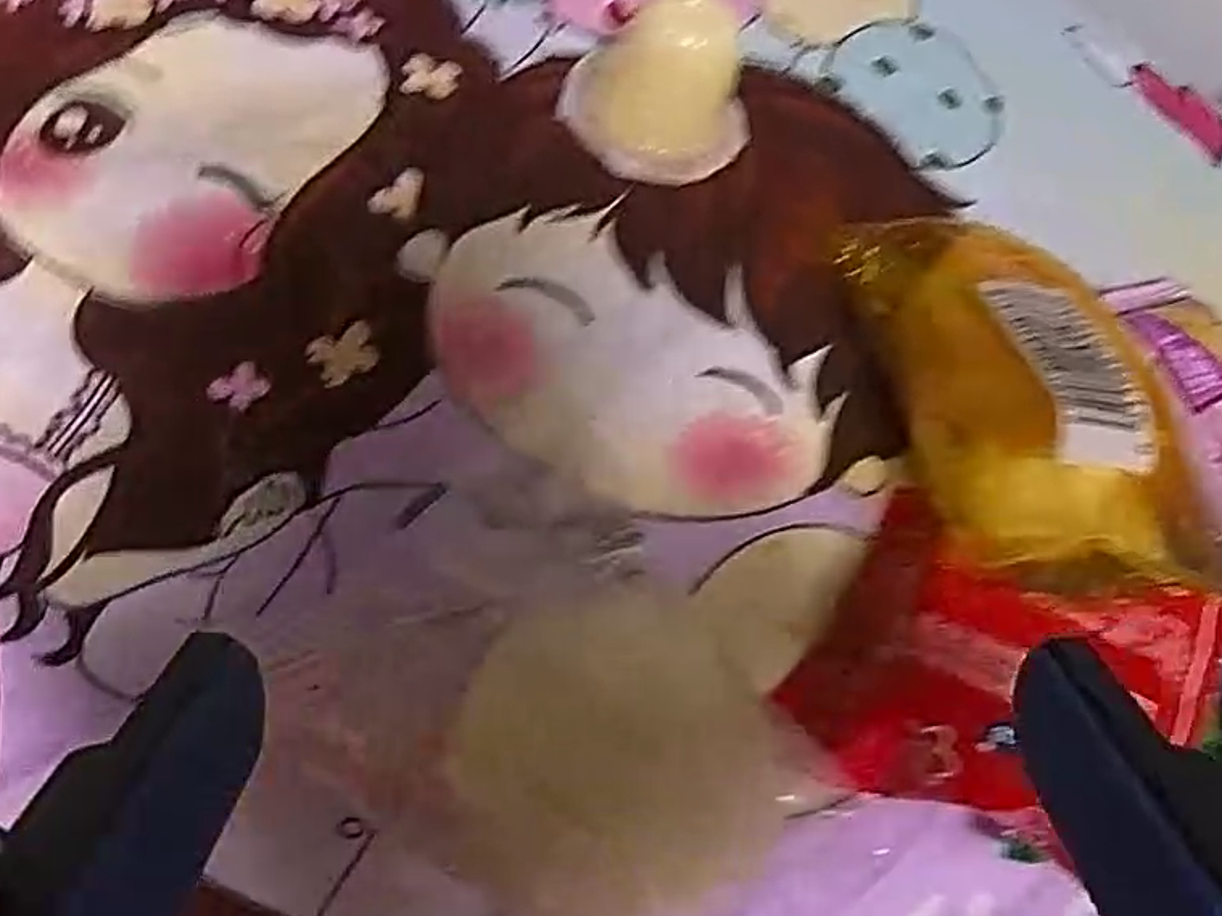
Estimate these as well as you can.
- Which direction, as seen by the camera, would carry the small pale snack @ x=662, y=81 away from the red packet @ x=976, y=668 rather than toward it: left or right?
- Left.
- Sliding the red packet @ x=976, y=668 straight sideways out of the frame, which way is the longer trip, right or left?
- Left.
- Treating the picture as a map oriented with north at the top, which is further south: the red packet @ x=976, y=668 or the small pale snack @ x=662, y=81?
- The red packet.
